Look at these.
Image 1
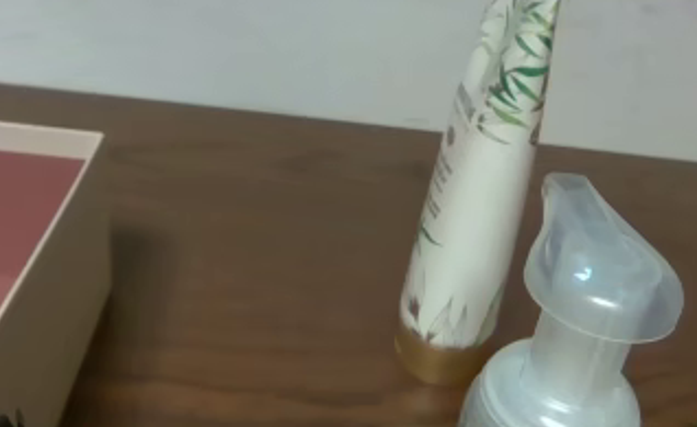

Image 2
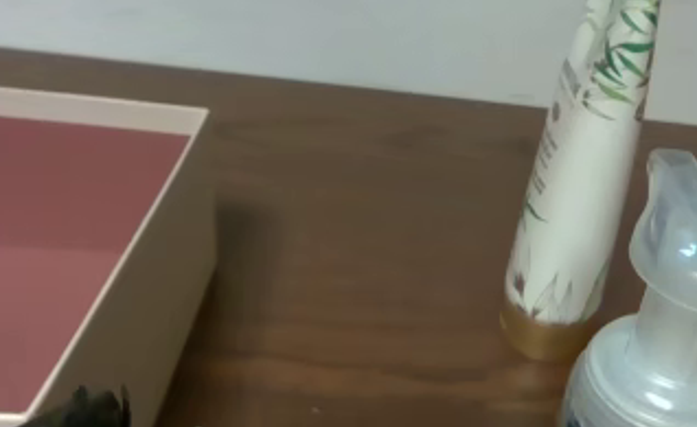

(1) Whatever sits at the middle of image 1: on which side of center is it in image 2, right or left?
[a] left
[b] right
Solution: b
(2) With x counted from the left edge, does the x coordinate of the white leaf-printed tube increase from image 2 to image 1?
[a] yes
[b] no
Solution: b
